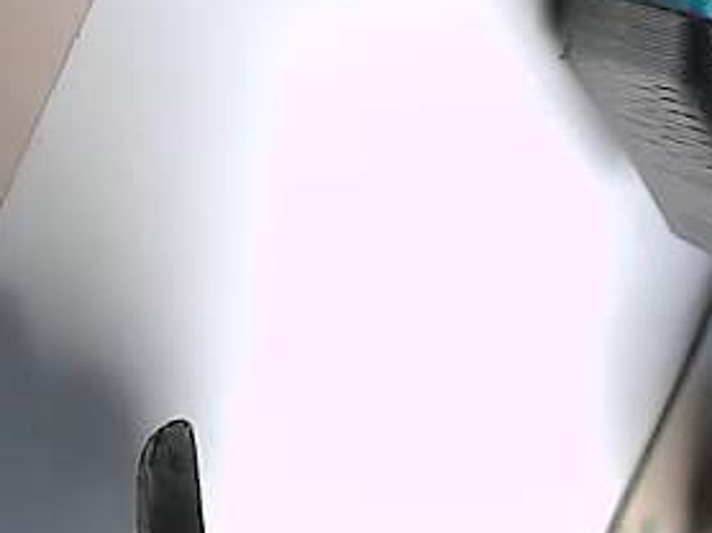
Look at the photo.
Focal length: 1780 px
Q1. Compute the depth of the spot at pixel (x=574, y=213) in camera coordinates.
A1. 16.5 cm

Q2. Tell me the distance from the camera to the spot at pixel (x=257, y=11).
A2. 12.6 cm

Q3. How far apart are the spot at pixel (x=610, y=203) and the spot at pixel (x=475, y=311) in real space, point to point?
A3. 2.0 cm

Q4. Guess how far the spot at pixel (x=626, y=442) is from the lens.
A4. 19.0 cm

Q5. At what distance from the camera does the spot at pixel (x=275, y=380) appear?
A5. 14.3 cm

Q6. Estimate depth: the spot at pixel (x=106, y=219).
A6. 12.3 cm

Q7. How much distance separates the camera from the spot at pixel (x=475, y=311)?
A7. 16.0 cm

